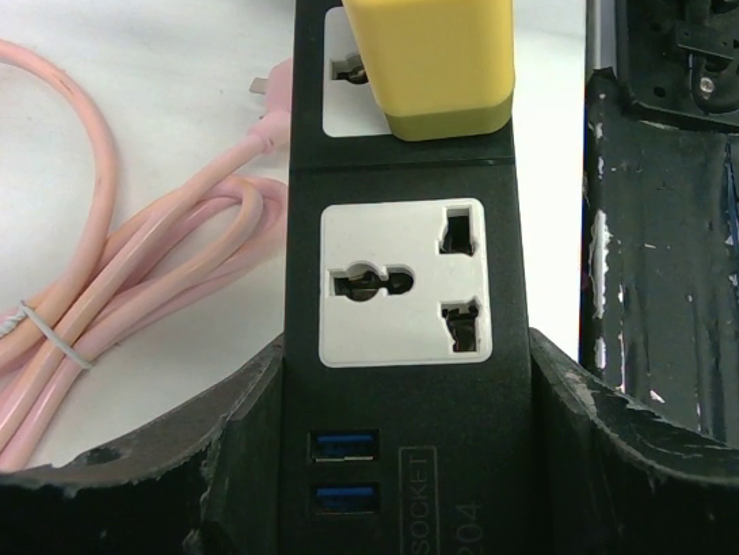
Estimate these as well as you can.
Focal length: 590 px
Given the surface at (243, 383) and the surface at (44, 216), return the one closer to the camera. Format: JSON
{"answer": "surface at (243, 383)"}
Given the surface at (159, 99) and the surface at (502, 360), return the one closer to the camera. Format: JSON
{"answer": "surface at (502, 360)"}
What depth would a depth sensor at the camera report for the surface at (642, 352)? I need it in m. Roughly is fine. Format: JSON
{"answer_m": 0.21}
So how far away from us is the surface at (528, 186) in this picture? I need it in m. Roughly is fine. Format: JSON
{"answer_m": 0.24}
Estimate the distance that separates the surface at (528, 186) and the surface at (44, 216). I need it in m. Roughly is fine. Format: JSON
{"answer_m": 0.18}
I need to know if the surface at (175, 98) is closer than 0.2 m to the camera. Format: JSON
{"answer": false}
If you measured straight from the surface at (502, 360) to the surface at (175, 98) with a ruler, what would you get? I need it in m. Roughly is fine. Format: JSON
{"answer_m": 0.19}
